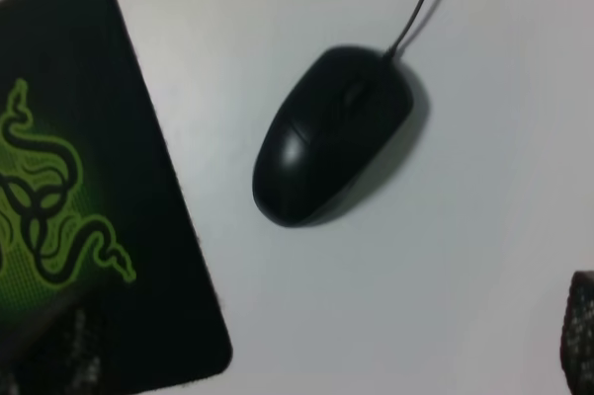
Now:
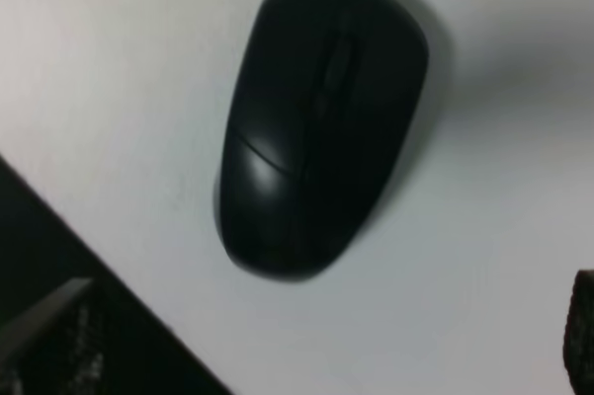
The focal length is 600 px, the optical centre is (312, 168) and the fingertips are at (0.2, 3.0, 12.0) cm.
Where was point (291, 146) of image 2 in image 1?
[310, 128]
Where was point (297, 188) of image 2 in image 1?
[306, 153]
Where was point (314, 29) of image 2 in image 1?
[346, 71]
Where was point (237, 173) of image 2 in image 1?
[276, 140]
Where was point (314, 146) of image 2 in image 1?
[323, 131]
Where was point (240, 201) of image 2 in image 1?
[272, 158]
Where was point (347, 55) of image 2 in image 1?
[360, 89]
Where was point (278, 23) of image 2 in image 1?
[326, 64]
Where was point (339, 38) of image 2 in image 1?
[360, 80]
